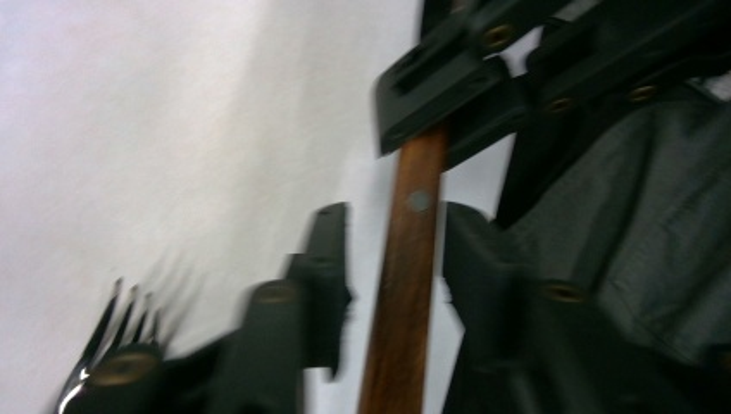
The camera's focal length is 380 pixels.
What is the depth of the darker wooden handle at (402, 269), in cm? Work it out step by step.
Physical size ≈ 1.1 cm
Edge pixels: (382, 268), (432, 272)
Size in pixels = √((432 - 382)² + (272 - 268)²) = 50 px
Distance from the camera = focal length × physical size / size in pixels = 380 × 1.1 / 50 = 8.4 cm
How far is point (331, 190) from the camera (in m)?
0.159
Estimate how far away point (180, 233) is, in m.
0.146
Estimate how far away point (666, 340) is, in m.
0.228
